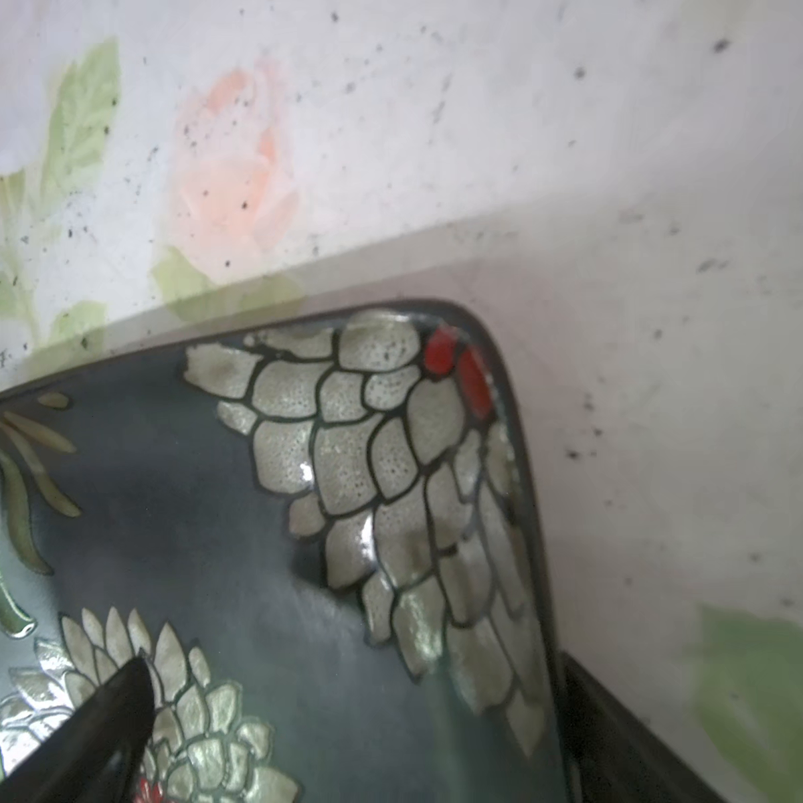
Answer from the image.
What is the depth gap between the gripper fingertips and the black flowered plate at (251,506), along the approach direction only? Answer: 0.028 m
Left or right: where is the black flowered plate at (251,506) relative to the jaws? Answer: left
